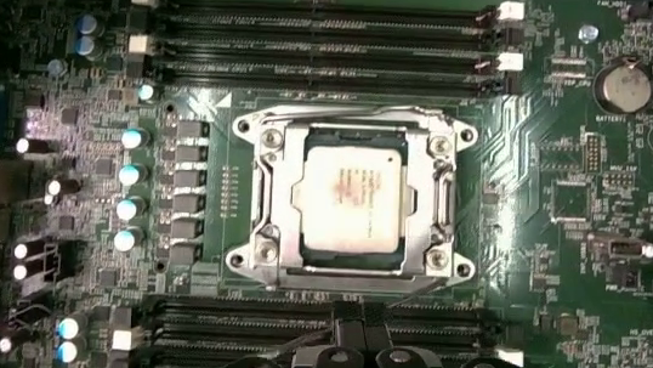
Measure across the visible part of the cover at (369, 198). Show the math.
Actual size ≈ 8.3 cm
Edges: (253, 196), (454, 201)
Size in the image = sqrt((454 - 253)^2 + (201 - 196)^2) = 201 px
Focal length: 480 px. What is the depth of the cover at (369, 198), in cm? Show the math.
Depth = focal length * actual size / size in the image = 480 * 8.3 / 201 = 19.8 cm
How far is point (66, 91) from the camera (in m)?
0.205
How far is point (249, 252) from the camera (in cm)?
19.8
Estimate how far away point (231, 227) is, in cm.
20.1
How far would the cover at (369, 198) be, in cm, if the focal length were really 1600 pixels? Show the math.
Depth = focal length * actual size / size in the image = 1600 * 8.3 / 201 = 66.1 cm
